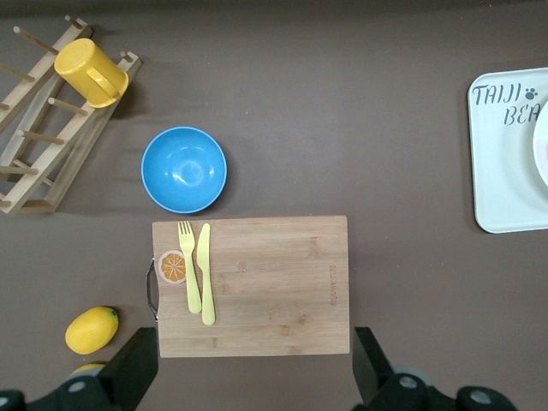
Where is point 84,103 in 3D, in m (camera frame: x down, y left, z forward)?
(-0.182, 0.330, 0.565)

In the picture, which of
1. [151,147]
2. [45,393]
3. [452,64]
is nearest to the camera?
[151,147]

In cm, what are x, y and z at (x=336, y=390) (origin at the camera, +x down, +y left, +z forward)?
(32.0, -10.6, 58.0)

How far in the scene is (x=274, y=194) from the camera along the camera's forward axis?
0.567 meters

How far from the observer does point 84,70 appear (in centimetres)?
45.1

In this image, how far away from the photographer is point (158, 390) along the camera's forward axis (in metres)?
0.588

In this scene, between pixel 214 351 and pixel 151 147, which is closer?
pixel 151 147

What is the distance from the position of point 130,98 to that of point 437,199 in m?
0.551

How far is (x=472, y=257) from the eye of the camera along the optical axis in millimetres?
564

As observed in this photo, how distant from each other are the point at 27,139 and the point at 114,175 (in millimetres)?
159

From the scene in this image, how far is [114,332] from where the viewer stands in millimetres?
561

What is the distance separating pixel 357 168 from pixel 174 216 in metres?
0.324

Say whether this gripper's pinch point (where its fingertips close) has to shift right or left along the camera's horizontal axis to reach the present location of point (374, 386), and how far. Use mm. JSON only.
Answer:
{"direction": "right", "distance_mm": 44}

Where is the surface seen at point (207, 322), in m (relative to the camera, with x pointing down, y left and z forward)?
(0.193, 0.118, 0.564)

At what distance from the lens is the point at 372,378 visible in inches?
4.53

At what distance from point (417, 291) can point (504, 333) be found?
169 mm

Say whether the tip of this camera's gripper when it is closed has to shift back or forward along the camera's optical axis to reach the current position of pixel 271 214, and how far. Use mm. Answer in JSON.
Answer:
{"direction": "forward", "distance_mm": 404}

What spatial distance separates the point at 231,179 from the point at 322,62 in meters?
0.248

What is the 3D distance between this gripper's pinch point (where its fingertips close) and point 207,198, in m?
0.396

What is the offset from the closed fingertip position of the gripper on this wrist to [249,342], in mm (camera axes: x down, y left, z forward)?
(166, 36, 403)

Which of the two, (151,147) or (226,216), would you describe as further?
(226,216)

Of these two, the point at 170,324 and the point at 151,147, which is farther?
the point at 170,324

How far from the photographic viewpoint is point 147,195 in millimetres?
572

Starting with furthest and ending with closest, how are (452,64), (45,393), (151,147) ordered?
(45,393) > (452,64) > (151,147)

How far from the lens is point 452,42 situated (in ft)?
1.795

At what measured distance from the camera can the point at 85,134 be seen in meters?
0.551

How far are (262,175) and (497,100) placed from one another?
41.3 cm
